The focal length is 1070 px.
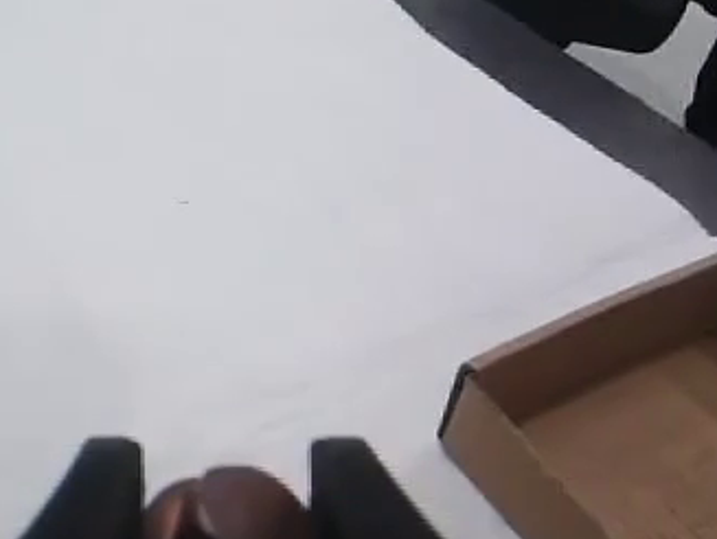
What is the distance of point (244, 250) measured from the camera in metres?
0.47

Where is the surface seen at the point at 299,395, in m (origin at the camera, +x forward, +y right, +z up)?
(0.413, -0.023, -0.048)

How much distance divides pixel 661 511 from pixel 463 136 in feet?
0.77

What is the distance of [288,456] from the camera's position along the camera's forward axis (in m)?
0.39

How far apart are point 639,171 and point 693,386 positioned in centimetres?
15.7

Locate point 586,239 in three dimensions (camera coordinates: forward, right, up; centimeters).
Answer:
(52.3, 10.6, 1.4)

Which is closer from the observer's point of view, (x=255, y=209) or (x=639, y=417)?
(x=639, y=417)

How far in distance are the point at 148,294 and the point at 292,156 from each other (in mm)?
127

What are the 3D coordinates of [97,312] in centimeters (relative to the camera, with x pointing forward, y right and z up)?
(42.3, -10.4, -1.7)

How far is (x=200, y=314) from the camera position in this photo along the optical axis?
43.5 centimetres

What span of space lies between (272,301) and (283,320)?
12mm

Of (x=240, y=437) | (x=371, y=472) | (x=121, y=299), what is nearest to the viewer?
(x=371, y=472)

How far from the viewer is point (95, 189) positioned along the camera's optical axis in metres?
0.48

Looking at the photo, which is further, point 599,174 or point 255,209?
point 599,174

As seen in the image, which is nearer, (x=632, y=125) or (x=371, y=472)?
(x=371, y=472)

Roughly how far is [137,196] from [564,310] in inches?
7.72

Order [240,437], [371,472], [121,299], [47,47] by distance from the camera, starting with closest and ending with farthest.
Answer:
[371,472] < [240,437] < [121,299] < [47,47]

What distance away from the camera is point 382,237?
0.49 metres

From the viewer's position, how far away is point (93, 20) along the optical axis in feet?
1.94

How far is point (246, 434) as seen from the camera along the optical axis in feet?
1.29

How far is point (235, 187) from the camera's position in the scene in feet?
1.65

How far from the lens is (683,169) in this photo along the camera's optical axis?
588mm

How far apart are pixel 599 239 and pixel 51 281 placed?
0.26 m
